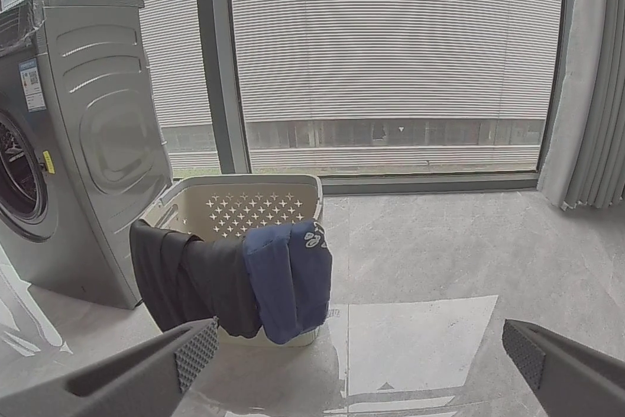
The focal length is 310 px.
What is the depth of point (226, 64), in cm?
113.3
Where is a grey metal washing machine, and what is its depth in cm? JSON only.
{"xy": [94, 120], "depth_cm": 61.0}
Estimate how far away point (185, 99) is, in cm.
124.3
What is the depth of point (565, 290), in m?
0.787
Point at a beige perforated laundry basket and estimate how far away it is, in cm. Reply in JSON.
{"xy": [212, 208], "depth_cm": 77.6}
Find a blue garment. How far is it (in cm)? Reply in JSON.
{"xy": [287, 259], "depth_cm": 50.0}
